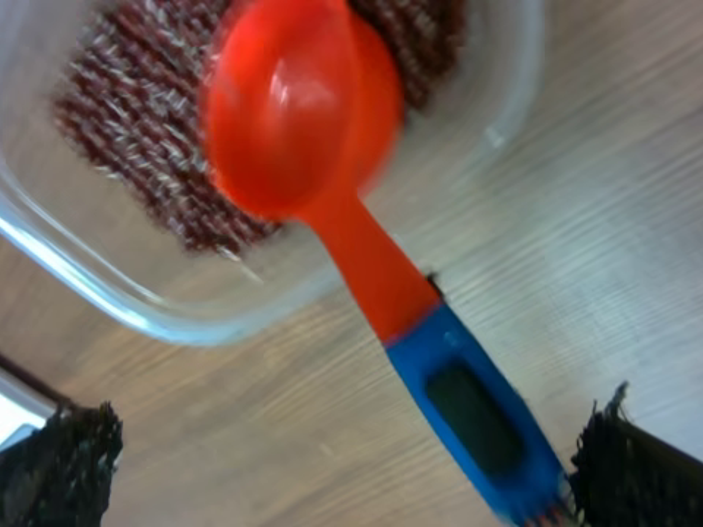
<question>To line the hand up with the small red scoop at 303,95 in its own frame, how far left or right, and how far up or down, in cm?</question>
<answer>left 1.4 centimeters, up 5.8 centimeters</answer>
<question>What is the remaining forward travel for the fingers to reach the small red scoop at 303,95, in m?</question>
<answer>0.066 meters</answer>
